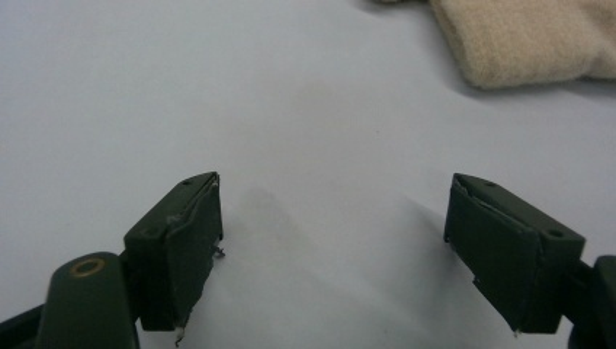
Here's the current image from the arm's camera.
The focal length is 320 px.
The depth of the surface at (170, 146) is 4.8 in.
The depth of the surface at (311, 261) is 4.0 in.
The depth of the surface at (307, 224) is 4.3 in.
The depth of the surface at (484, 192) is 3.1 in.
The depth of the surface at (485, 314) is 3.8 in.
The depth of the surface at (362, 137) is 5.0 in.
